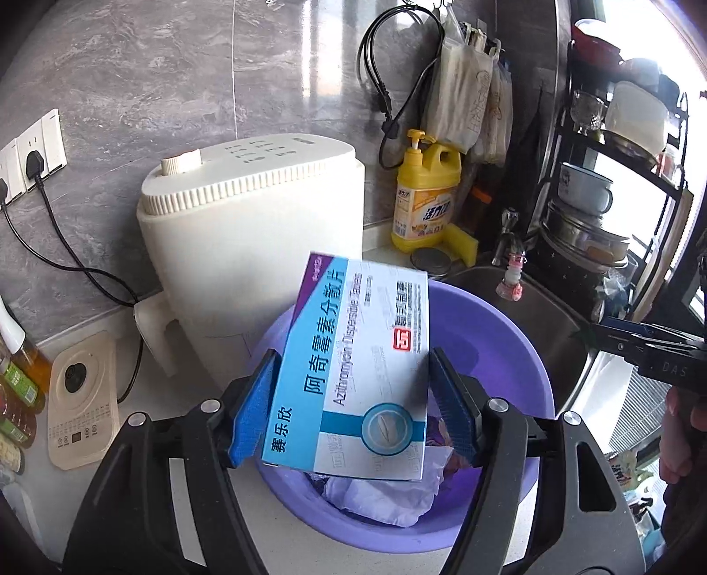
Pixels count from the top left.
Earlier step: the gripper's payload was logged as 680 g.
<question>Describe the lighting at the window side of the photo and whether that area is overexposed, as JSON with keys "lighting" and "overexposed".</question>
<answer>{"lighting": "bright daylight from the right", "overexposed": true}</answer>
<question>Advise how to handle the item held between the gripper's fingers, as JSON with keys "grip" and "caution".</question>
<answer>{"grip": "hold it gently by its opposite sides", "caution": "avoid squeezing hard enough to crush the carton"}</answer>
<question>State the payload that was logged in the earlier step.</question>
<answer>It was 680 g.</answer>
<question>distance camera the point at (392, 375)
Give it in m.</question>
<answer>0.11</answer>
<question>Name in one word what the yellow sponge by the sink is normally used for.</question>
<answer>Cleaning</answer>
